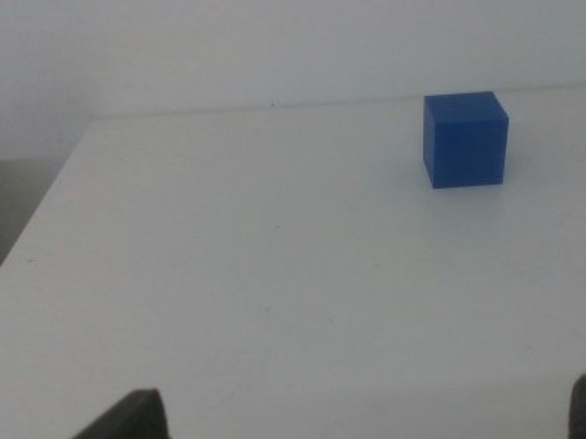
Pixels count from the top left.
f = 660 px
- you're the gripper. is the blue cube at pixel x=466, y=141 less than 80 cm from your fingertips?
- Yep
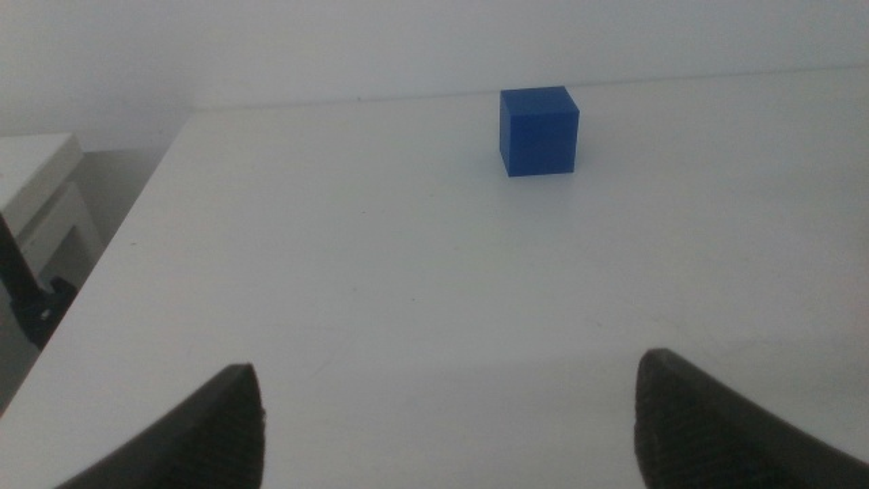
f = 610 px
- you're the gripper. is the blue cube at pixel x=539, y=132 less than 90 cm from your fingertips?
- Yep
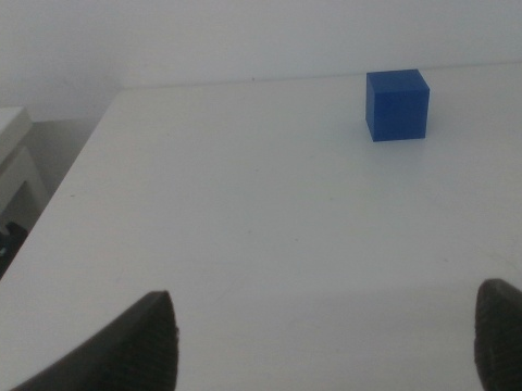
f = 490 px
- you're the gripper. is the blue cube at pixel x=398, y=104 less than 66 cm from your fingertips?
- Yep
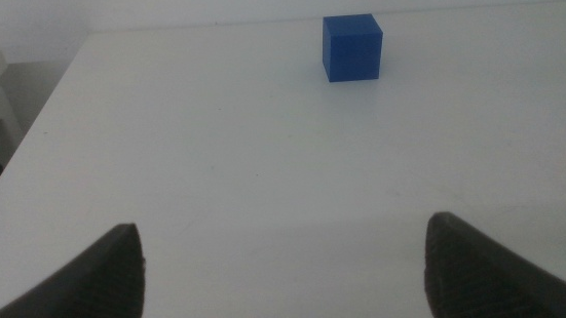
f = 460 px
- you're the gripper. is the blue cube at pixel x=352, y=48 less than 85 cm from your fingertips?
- Yep
